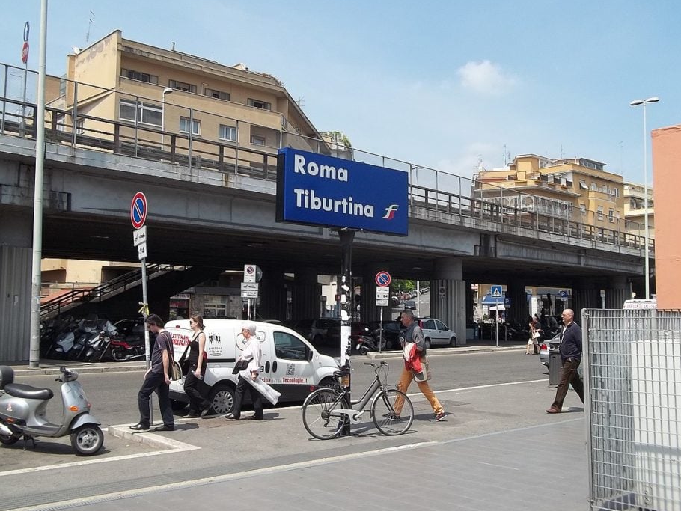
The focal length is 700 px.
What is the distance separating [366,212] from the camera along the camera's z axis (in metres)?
11.3

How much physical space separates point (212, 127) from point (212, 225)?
1954cm

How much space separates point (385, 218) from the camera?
458 inches

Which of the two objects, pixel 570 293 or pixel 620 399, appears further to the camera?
pixel 570 293

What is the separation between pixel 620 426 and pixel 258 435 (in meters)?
5.67

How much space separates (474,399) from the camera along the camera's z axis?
14619 millimetres

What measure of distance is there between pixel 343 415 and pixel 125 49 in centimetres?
4173

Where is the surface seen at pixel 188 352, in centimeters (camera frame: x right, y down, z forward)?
(-238, 152, 1092)

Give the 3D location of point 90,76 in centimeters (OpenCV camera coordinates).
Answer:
(-1755, -1254, 4844)

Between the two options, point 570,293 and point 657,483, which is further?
point 570,293

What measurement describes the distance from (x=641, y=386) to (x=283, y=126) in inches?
1746

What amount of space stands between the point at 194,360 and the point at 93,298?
33.3m

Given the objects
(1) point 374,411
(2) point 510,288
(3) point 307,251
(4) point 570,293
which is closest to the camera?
(1) point 374,411

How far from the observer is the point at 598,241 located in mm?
44637

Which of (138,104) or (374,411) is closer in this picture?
(374,411)

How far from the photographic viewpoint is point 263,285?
44.3 metres

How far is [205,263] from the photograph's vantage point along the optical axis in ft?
135

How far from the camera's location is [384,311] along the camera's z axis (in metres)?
48.2

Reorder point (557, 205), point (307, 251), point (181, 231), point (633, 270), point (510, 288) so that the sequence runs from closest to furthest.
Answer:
point (181, 231) < point (307, 251) < point (557, 205) < point (633, 270) < point (510, 288)

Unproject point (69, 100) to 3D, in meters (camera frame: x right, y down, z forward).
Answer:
(-8.25, -4.72, 21.07)

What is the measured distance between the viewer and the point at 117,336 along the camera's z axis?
23.4 m

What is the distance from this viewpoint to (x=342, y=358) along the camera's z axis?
10181 millimetres

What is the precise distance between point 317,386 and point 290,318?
33109 mm
